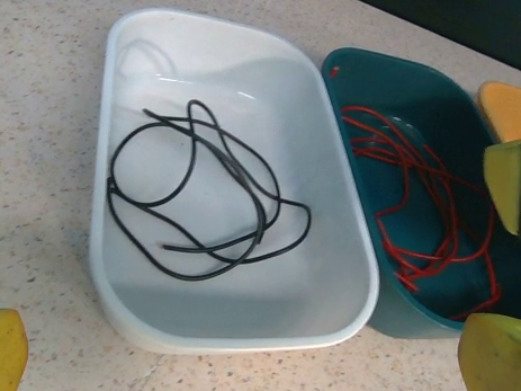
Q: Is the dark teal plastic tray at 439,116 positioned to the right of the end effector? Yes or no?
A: yes
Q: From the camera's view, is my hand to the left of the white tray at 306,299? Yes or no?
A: yes
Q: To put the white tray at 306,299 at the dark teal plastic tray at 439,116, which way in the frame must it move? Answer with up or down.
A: up
